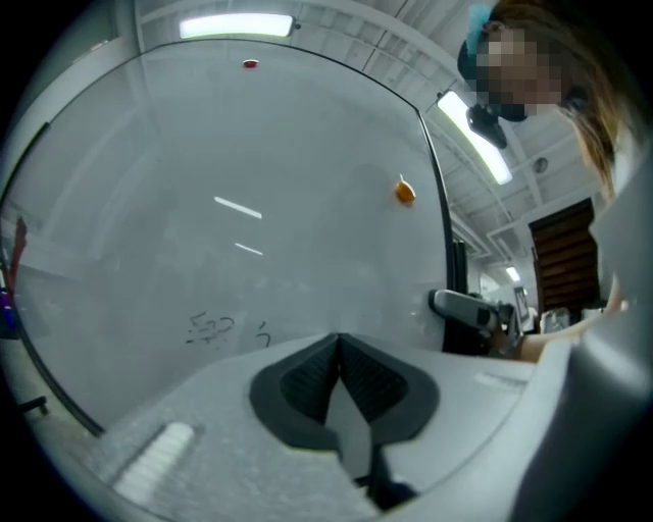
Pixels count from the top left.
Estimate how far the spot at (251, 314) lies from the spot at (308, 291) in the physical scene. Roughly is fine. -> approximately 0.04 metres
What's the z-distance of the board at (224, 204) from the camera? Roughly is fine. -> approximately 0.09 metres
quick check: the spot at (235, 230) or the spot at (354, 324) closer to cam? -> the spot at (235, 230)
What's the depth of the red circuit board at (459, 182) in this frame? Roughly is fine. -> This image doesn't seem to have a red circuit board in it.
